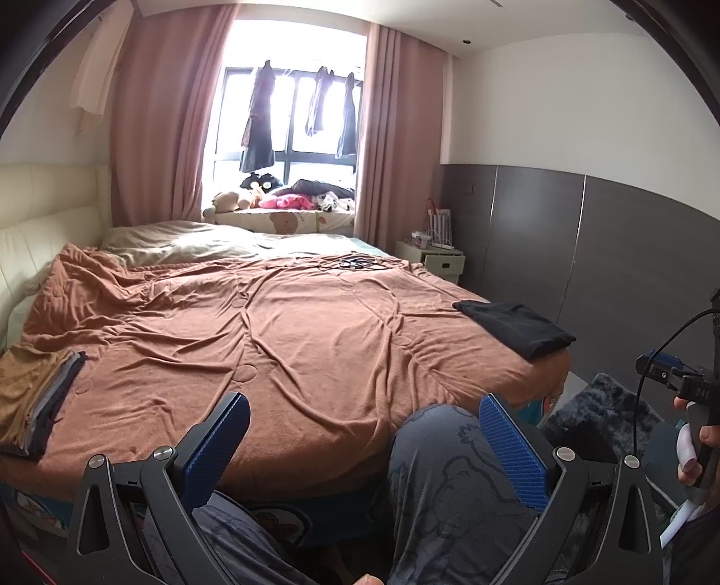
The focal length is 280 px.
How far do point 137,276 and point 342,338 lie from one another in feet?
2.71

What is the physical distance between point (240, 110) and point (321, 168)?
2.887 ft

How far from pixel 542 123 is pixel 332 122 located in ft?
5.42

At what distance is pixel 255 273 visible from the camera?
989mm

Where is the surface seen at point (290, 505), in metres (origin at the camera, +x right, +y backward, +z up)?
(-0.112, -0.349, -0.303)

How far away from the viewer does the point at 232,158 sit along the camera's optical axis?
1702 millimetres

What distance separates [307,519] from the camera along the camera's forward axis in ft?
1.24

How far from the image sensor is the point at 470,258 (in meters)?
2.01

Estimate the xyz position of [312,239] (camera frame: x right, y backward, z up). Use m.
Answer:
(-0.310, -1.695, 0.460)

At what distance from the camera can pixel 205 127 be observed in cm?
120.9

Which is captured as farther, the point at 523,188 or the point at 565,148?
the point at 523,188

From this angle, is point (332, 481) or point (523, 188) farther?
point (523, 188)

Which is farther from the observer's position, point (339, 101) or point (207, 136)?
point (339, 101)

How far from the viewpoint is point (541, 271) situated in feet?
4.83

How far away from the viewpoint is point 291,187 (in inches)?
76.15

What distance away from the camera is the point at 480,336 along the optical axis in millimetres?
714

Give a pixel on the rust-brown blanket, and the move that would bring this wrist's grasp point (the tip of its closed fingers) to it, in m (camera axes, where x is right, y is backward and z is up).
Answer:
(293, 341), offset (-0.153, -0.475, -0.030)

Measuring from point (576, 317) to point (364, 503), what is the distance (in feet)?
5.08
